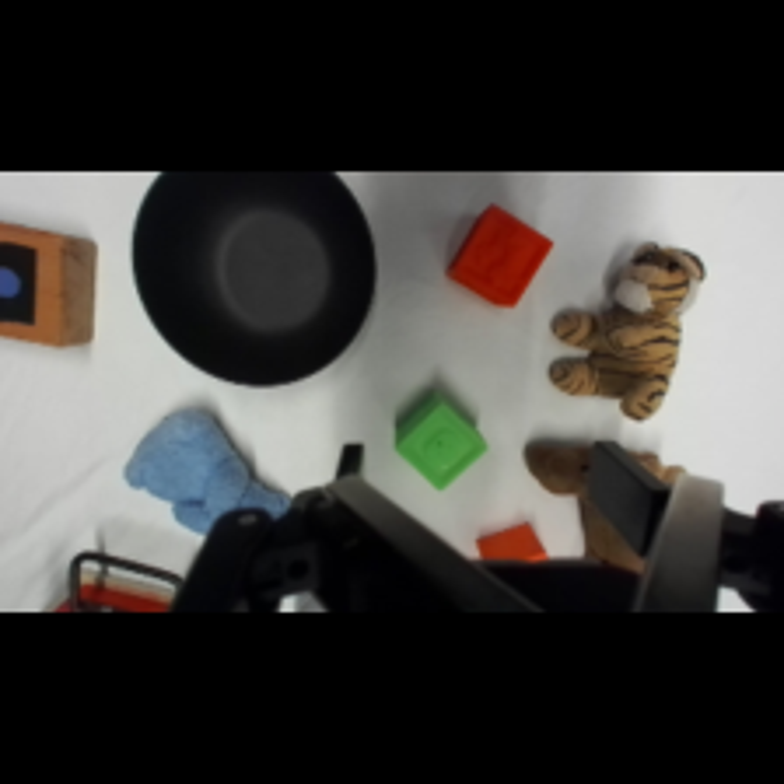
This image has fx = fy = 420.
Looking through the back of a transparency of this image, is the green cube located at (x=439, y=439) on the left or right of the striped tiger plush? Format: JSON -> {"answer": "right"}
Would a gripper moving from the green cube located at (x=439, y=439) to the striped tiger plush need to go rightward in the frame? Format: JSON -> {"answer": "yes"}
Swinging the camera right or left would put the small glossy black bowl located at (x=257, y=274) closer to the centre of view. Which is it? Format: JSON -> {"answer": "left"}
Which side of the small glossy black bowl located at (x=257, y=274) do I nudge, left or right, so it ends up closer to the middle of the image? Format: JSON -> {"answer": "left"}
